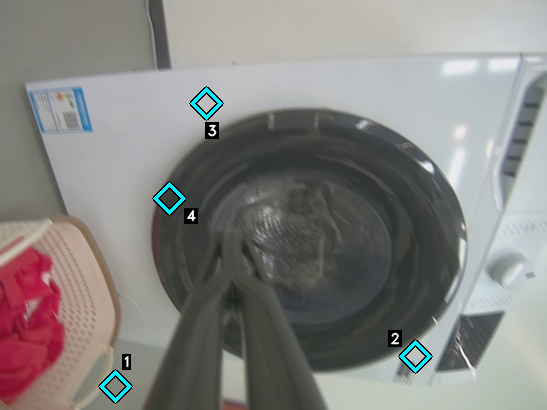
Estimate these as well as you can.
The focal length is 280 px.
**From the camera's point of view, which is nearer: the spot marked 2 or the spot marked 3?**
The spot marked 3

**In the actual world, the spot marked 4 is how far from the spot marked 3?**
17.7 centimetres

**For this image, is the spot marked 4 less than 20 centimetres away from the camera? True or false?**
False

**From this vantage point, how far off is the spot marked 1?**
79.0 centimetres

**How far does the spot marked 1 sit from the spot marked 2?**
84.9 centimetres

